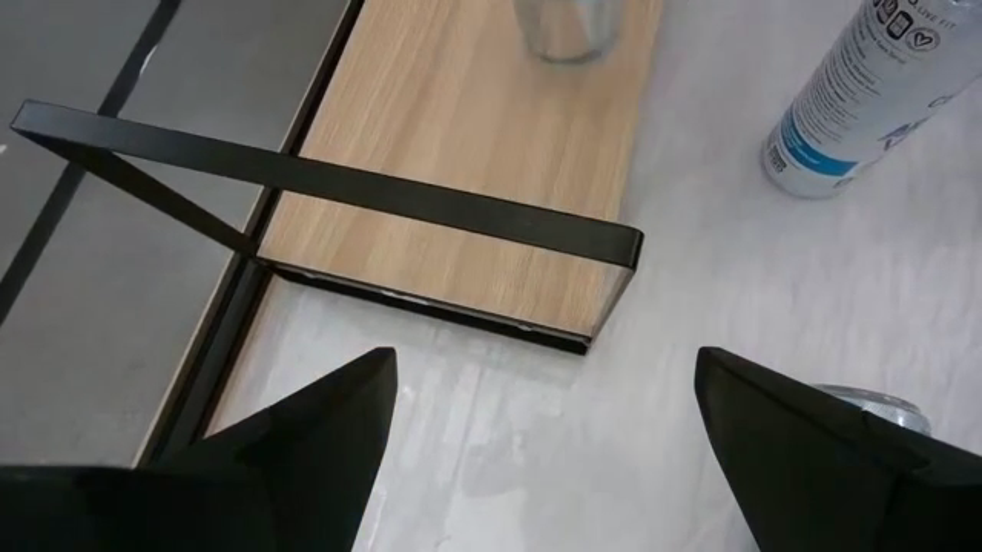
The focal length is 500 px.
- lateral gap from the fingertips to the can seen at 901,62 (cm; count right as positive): 15.7
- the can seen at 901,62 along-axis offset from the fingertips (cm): 12.5
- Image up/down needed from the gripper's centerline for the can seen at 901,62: up
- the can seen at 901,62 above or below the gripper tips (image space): above
